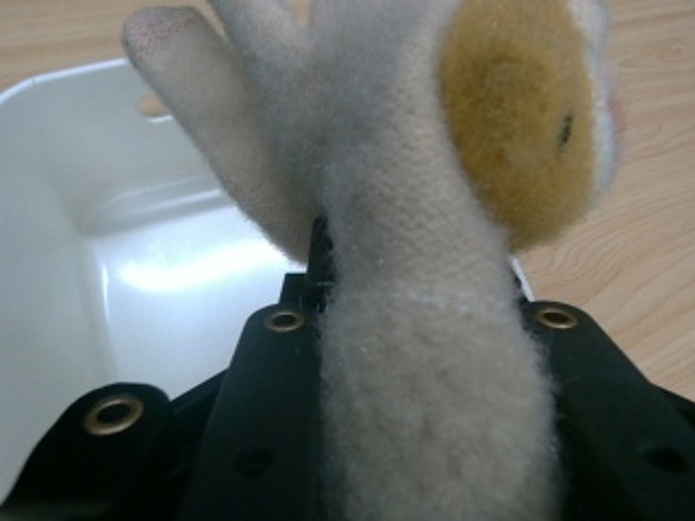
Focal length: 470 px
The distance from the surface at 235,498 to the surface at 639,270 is 34.5 cm.
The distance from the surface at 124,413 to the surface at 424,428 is 4.1 cm.
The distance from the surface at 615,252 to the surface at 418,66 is 30.1 cm.
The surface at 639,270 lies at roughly 31.9 cm from the camera.
